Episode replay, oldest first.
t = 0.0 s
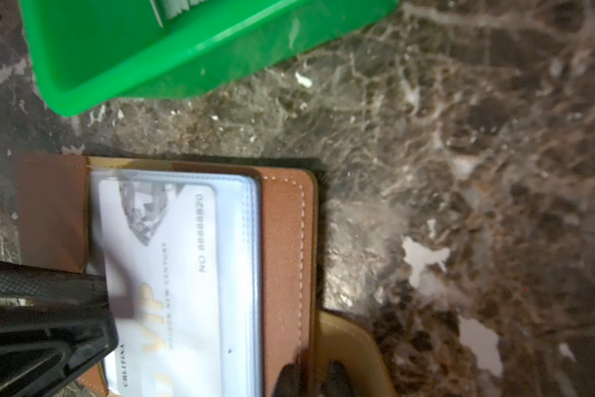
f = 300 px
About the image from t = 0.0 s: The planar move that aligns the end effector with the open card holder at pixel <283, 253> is 7 millimeters left and 34 millimeters up.
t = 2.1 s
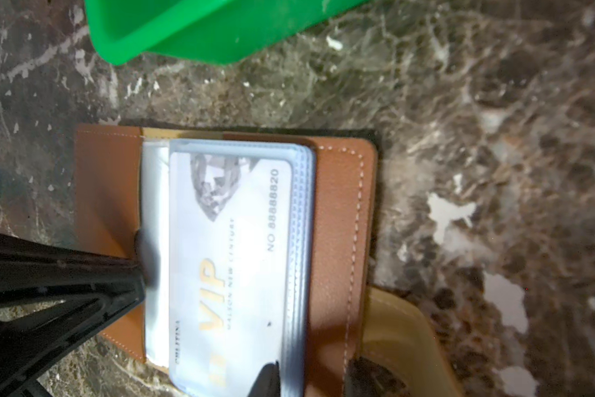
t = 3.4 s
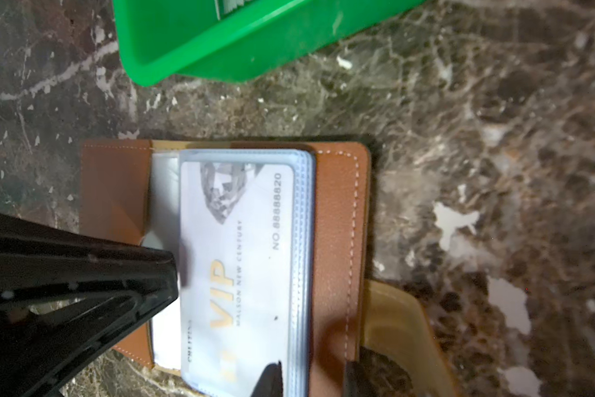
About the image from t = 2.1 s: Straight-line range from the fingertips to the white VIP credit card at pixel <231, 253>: 46 millimeters.
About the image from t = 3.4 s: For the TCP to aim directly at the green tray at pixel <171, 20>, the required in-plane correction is 45 millimeters left and 94 millimeters up.
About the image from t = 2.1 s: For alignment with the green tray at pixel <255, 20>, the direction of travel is left.
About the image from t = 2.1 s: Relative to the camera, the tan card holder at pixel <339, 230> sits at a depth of 92 millimeters.
